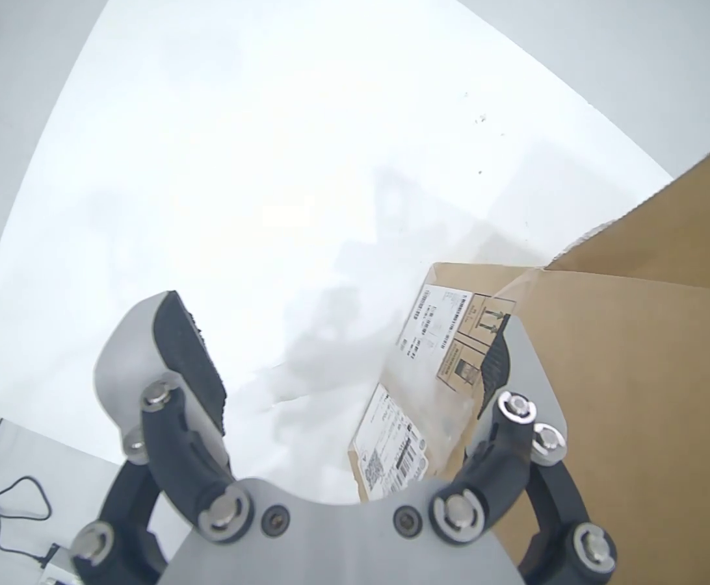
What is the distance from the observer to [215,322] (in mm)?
305

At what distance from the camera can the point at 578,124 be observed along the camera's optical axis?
35.3 centimetres

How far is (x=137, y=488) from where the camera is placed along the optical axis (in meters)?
0.073

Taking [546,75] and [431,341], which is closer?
[431,341]

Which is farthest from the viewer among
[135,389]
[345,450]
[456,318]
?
[345,450]

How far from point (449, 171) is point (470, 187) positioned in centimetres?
2.9

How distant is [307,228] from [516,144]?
24.7cm

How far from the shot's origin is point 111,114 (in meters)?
0.265

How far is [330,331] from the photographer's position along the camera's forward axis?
330mm

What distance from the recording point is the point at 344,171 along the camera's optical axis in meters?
0.312

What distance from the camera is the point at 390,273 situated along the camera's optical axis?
0.335m

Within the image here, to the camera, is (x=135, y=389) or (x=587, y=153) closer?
(x=135, y=389)

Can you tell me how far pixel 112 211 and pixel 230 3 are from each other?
0.222 metres

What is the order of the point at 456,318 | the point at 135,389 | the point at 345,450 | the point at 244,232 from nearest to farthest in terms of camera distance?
1. the point at 135,389
2. the point at 456,318
3. the point at 244,232
4. the point at 345,450

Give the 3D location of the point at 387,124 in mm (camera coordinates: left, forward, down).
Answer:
(-33, 315, -168)

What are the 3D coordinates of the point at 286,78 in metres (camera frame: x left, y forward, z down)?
(0.065, 0.291, -0.202)

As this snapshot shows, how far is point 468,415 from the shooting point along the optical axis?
194 mm

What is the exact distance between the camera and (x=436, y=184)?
332mm

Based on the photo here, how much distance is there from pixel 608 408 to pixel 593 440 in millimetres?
14

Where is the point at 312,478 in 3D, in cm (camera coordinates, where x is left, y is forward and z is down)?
(4.9, 34.8, 21.6)

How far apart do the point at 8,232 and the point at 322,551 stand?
0.393 m

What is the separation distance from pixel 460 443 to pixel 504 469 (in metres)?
0.134

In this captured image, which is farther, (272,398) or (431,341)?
(272,398)
